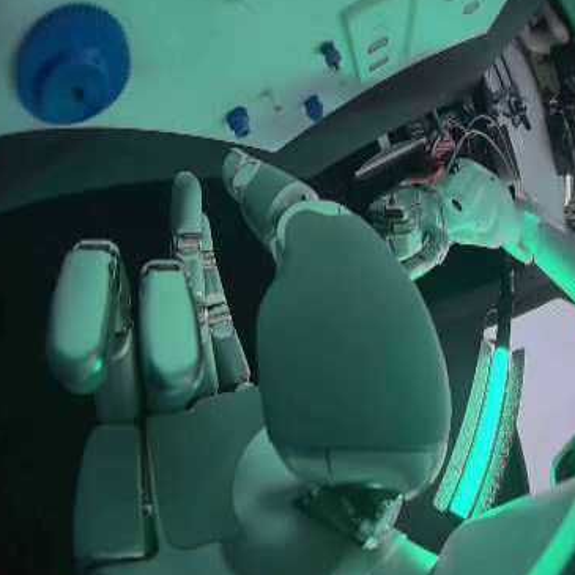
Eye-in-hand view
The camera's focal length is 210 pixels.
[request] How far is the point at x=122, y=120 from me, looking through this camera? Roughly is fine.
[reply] The distance from the camera to the point at x=122, y=120 is 4 inches.
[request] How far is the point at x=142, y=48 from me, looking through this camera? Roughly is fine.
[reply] The distance from the camera to the point at x=142, y=48 is 3 inches.
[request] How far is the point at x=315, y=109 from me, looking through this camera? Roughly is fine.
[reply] The distance from the camera to the point at x=315, y=109 is 9 inches.
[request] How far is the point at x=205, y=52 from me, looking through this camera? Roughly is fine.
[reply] The distance from the camera to the point at x=205, y=52 is 4 inches.
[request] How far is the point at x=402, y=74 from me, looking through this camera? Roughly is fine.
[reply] The distance from the camera to the point at x=402, y=74 is 9 inches.
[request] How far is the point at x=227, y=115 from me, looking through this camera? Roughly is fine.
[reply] The distance from the camera to the point at x=227, y=115 is 7 inches.
